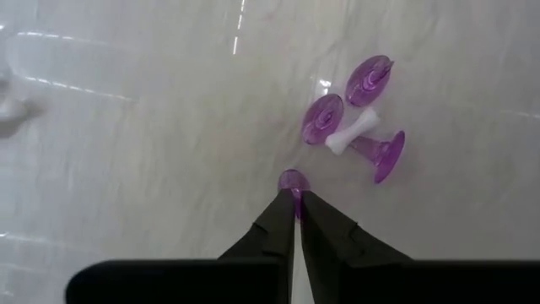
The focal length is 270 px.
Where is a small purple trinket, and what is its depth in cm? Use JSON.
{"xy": [294, 179], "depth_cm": 12.1}
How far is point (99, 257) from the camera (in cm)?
13.0
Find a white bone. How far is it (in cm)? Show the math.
Location: (359, 127)
Edge pixels: (330, 148), (375, 111)
Apparent size = sqrt((375 - 330)^2 + (148 - 111)^2) = 58 px
True size ≈ 2.4 cm
Distance = focal length * true size / apparent size = 270 * 2.4 / 58 = 11.2 cm
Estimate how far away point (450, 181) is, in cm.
12.2
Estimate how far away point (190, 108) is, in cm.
12.3
